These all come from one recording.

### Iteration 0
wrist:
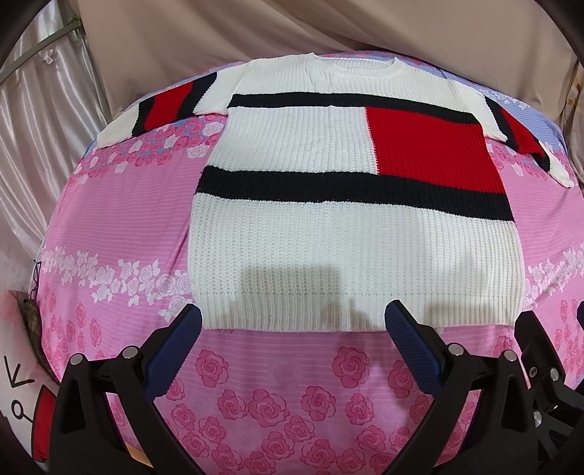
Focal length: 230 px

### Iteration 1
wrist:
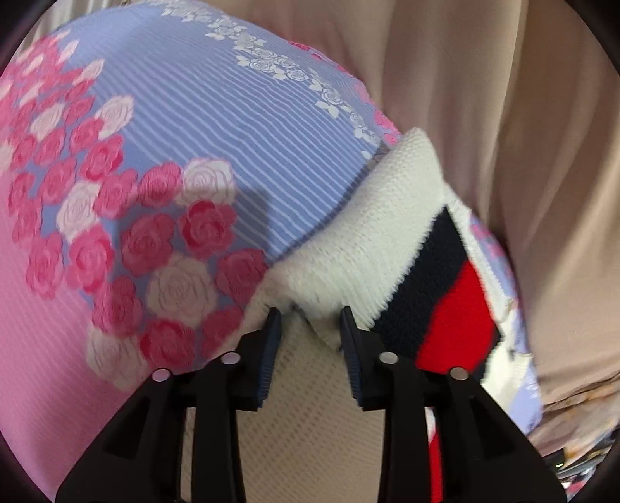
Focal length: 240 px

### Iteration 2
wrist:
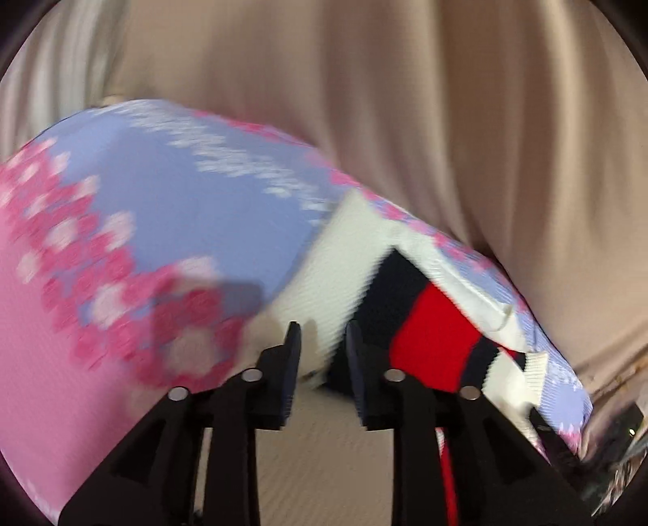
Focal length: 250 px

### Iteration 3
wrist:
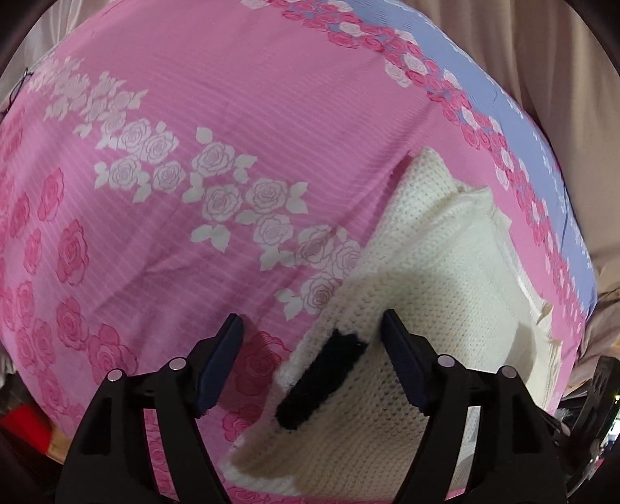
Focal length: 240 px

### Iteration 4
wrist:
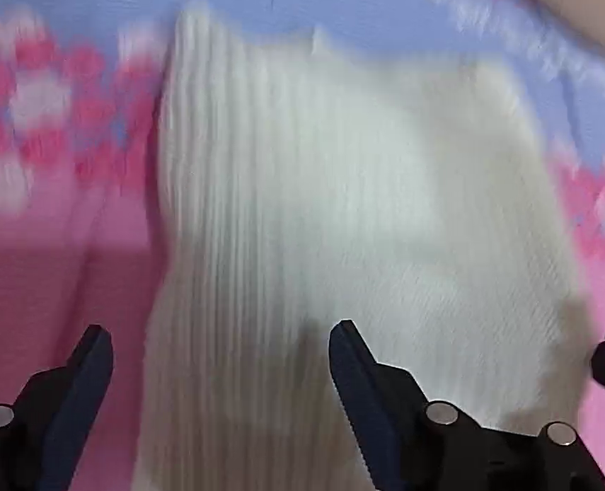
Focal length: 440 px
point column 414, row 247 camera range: 176 mm
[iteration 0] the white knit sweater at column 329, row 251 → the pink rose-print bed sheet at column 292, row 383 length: 134 mm
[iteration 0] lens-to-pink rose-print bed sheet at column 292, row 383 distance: 179 mm
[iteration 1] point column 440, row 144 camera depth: 302 mm
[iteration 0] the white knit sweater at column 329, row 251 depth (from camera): 221 mm
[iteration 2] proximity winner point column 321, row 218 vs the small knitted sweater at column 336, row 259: The small knitted sweater at column 336, row 259
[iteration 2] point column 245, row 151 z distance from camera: 292 mm
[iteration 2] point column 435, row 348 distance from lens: 213 mm
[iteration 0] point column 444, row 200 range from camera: 229 mm
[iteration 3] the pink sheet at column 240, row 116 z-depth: 135 mm
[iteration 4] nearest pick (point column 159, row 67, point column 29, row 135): Point column 29, row 135
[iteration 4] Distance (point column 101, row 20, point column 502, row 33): 383 mm
